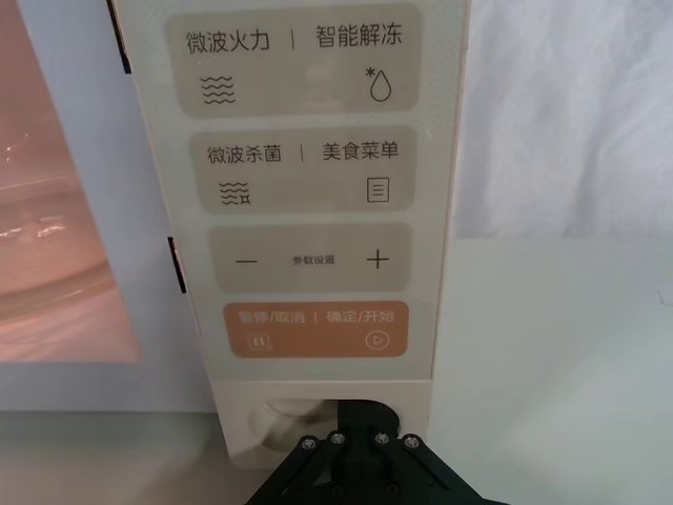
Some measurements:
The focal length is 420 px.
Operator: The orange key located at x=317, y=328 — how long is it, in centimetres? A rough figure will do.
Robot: 6
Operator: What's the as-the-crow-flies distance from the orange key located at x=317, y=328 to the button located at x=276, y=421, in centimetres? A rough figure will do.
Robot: 5
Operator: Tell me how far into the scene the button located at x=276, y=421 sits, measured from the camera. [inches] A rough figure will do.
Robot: 6
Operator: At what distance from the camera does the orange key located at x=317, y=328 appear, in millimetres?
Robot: 135
